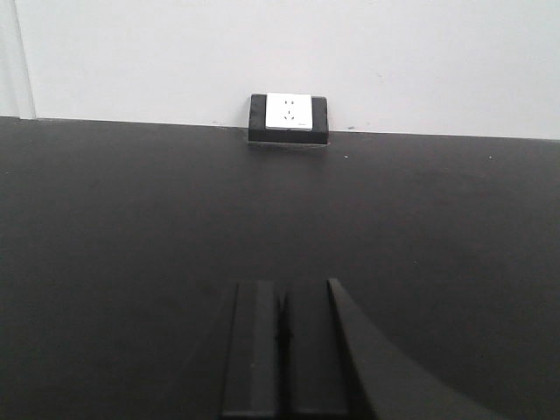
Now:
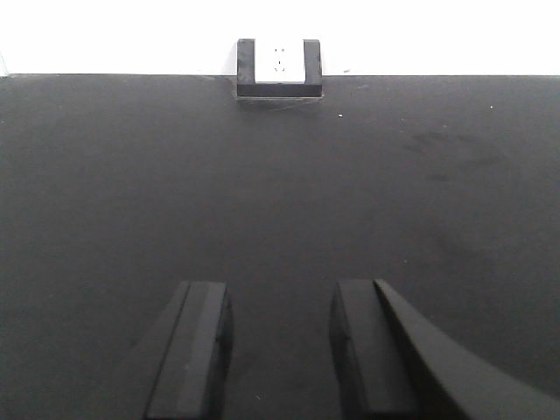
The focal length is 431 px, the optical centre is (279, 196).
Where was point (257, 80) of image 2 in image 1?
[268, 126]
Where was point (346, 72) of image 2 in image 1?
[350, 128]
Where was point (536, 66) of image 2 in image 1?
[529, 130]
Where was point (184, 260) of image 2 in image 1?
[189, 251]
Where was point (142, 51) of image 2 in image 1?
[163, 102]
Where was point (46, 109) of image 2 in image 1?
[68, 142]
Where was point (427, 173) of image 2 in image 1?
[432, 199]
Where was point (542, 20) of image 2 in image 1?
[530, 86]
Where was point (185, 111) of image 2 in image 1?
[199, 149]
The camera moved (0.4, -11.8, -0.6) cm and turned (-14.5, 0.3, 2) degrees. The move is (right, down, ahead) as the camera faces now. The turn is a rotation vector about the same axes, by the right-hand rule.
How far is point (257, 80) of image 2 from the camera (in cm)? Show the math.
Match in image 1: (268, 126)
Lens distortion: small
With the camera's turn undone = (268, 126) rotated by (14.5, -0.3, -2) degrees = (260, 7)
Parallax in y = 7 - 80 = -73 px
Pixels from centre = 7 - 196 = -189 px
Depth = (focal length * move down - pixels from centre * move ahead) / parallax = (431 * (-11.8) - (-189) * (-0.6)) / (-73) = (-5085.8 - 113.4) / (-73) = -5199.2 / (-73) = 71.2 cm
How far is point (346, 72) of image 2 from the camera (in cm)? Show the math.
Match in image 1: (350, 128)
Lens distortion: small
With the camera's turn undone = (350, 128) rotated by (14.5, -0.3, -2) degrees = (348, 6)
Parallax in y = 6 - 72 = -66 px
Pixels from centre = 6 - 196 = -190 px
Depth = (focal length * move down - pixels from centre * move ahead) / parallax = (431 * (-11.8) - (-190) * (-0.6)) / (-66) = (-5085.8 - 114) / (-66) = -5199.8 / (-66) = 78.8 cm
